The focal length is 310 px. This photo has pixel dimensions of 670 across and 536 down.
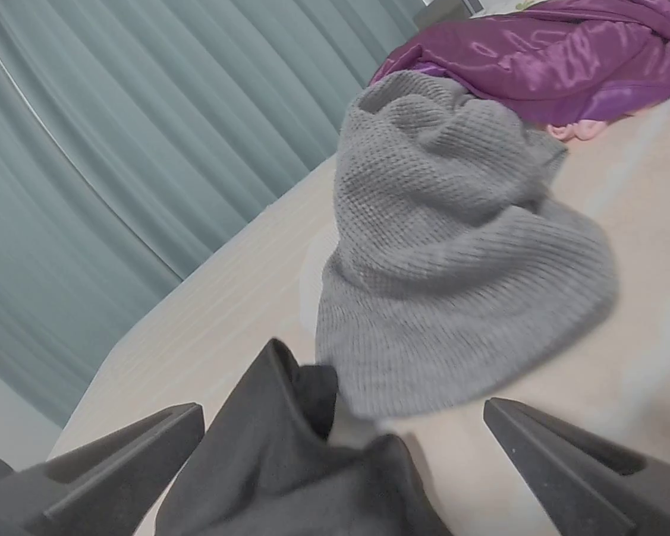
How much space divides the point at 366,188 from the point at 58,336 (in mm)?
2109

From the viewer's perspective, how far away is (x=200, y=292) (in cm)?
71.2

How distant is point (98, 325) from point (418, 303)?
1.872 m

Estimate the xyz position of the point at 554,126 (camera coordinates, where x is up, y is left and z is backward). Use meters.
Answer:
(0.114, -0.181, -0.205)

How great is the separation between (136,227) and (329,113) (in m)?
1.017

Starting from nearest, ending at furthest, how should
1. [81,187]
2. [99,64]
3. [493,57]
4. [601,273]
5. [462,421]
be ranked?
[601,273] < [462,421] < [493,57] < [99,64] < [81,187]

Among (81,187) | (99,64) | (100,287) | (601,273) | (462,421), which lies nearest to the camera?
(601,273)

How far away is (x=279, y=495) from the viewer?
0.114 m

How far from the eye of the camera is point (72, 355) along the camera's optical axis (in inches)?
57.85

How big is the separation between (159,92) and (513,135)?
4.666 ft

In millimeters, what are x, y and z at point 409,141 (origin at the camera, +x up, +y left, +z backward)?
(59, -35, -135)

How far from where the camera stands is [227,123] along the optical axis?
1178mm

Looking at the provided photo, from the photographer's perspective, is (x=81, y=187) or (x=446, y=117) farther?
(x=81, y=187)

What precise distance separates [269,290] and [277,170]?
101.8cm

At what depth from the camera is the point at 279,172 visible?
1295mm

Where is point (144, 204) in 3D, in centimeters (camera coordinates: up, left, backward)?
(28.0, 85.6, -123.4)

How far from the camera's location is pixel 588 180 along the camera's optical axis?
16.4 centimetres

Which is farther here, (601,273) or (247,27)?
(247,27)

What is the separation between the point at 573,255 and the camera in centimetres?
9.5

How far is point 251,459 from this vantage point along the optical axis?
0.406 ft

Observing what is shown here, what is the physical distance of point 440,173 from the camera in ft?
0.408

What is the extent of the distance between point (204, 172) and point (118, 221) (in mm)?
486

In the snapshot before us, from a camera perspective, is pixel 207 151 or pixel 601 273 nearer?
pixel 601 273
